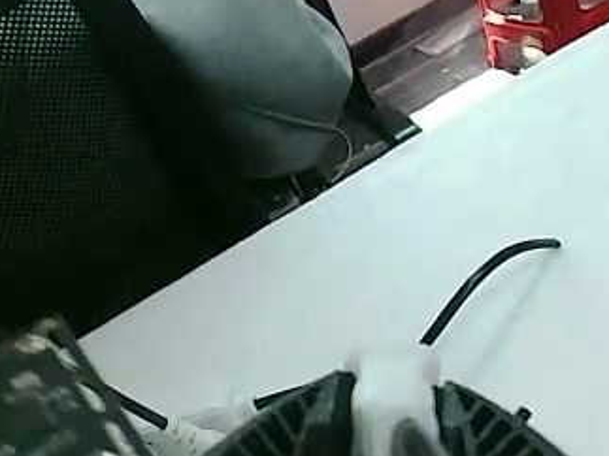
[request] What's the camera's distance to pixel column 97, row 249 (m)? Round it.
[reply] 0.61 meters.
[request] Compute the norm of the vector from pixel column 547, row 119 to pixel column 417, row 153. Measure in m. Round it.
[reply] 0.07 meters.
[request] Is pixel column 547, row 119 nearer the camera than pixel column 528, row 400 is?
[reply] No.
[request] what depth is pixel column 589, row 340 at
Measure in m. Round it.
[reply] 0.31 meters.
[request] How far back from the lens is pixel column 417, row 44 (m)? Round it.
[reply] 2.01 meters.
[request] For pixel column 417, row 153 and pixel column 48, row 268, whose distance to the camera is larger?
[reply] Pixel column 48, row 268.
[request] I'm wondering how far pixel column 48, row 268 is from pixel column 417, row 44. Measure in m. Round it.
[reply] 1.55 meters.
